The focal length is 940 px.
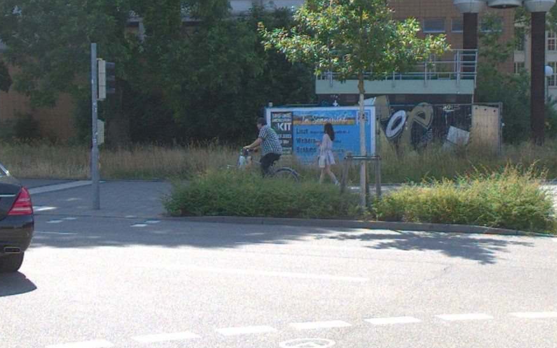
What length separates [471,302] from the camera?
9.14 meters

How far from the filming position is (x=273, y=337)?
7427mm

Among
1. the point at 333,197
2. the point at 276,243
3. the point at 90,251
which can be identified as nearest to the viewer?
the point at 90,251

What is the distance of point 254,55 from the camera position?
3075 centimetres

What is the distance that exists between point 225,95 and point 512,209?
68.8 feet

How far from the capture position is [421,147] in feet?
89.4

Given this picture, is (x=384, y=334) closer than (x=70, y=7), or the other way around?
(x=384, y=334)

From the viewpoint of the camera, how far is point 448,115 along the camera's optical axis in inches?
1099

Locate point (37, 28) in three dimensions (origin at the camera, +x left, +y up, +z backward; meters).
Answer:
(7.31, 4.22, -28.53)

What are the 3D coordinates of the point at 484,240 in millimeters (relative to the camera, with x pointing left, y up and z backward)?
(-3301, -1014, -15077)

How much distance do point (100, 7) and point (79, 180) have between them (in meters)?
5.13

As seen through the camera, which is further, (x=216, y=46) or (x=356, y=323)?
(x=216, y=46)

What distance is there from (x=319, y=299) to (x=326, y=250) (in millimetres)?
4502

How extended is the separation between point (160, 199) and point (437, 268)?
11.4 metres

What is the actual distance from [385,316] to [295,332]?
107cm

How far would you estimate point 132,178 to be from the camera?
89.3 ft

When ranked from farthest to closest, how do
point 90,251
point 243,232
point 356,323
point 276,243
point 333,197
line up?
point 333,197
point 243,232
point 276,243
point 90,251
point 356,323

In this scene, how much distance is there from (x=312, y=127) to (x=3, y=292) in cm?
1880

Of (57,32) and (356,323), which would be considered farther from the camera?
(57,32)

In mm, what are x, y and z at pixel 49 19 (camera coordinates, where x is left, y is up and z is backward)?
(6963, 4482, -28573)

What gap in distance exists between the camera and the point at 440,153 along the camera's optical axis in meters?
26.6

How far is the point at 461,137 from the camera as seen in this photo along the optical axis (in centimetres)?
2753

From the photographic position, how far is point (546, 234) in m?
16.1
